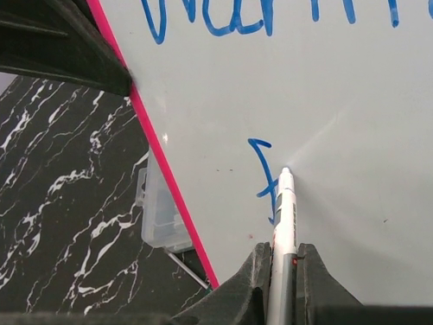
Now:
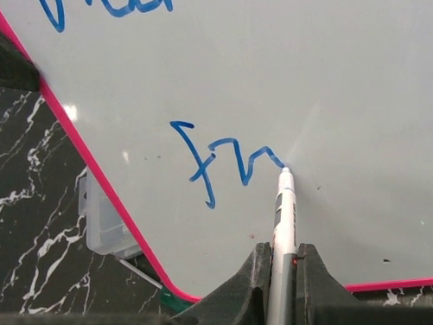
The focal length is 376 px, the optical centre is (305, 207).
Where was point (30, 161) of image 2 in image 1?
[92, 143]
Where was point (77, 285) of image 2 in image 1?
[125, 271]
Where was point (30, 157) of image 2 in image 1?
[92, 139]
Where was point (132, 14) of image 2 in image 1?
[231, 34]
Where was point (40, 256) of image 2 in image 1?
[93, 237]
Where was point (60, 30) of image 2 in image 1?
[159, 42]
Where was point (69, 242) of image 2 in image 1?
[121, 227]
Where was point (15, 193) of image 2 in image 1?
[75, 172]
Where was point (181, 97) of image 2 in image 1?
[263, 117]
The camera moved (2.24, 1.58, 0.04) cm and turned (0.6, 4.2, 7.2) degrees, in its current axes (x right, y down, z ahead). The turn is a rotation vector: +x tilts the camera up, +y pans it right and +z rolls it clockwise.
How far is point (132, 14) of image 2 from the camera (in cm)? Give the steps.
Match in image 1: (231, 34)
Lens distortion: small
Corrected for the turn = (231, 34) rotated by (-0.6, -4.2, -7.2) degrees = (181, 48)
Shift in x = 181 - 132 = 49 px
Pixels from centre = 181 - 305 = -124 px
Depth = (focal length × move right - pixels from centre × move ahead) / shift = (376 × 2.24 - (-124) × 0.04) / 49 = (842.24 - (-4.96)) / 49 = 847.2 / 49 = 17.3 cm
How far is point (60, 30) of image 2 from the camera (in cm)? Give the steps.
Match in image 1: (159, 42)
Lens distortion: small
Corrected for the turn = (159, 42) rotated by (-0.6, -4.2, -7.2) degrees = (107, 63)
Shift in x = 107 - 60 = 47 px
Pixels from centre = 107 - 305 = -198 px
Depth = (focal length × move right - pixels from centre × move ahead) / shift = (376 × 2.24 - (-198) × 0.04) / 47 = (842.24 - (-7.92)) / 47 = 850.16 / 47 = 18.1 cm
